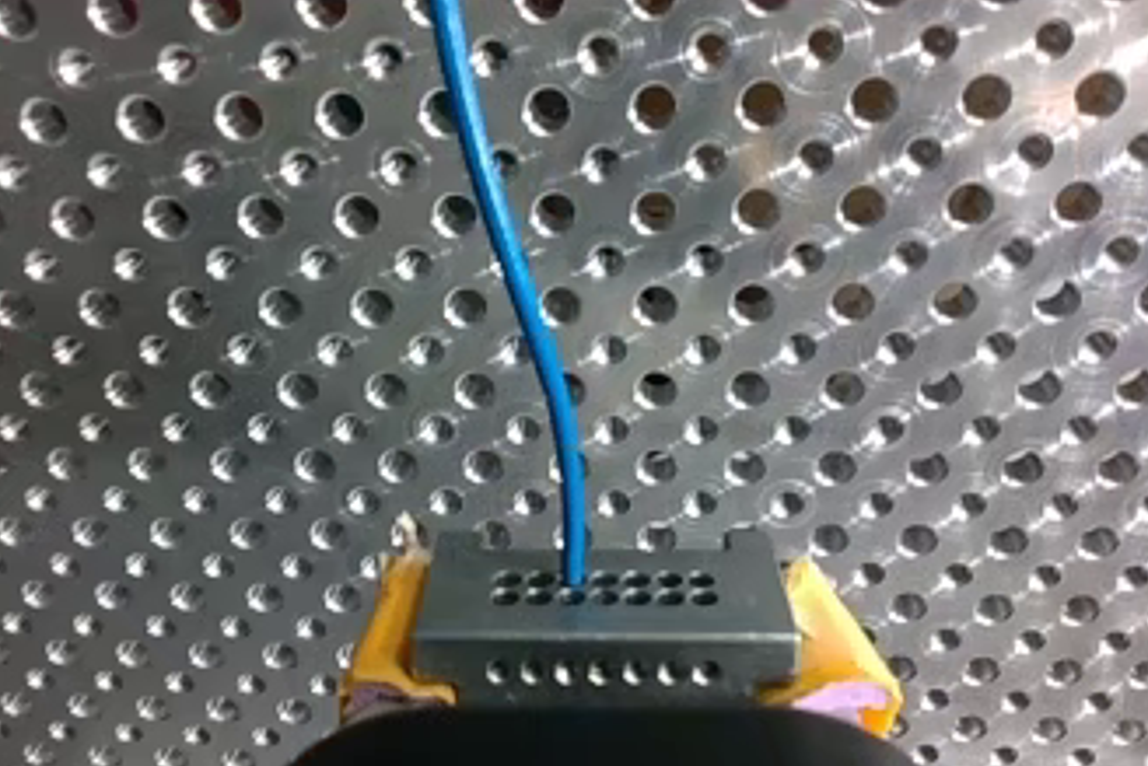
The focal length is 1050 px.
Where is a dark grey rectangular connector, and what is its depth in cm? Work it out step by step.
Pixel: (673, 631)
Edges: (417, 621), (792, 617)
Apparent size = √((792 - 417)² + (621 - 617)²) = 375 px
Actual size ≈ 4.3 cm
Distance = focal length × actual size / apparent size = 1050 × 4.3 / 375 = 12.0 cm
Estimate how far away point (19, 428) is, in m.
0.25
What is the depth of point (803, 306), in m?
0.22
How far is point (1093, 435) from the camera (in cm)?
22.8
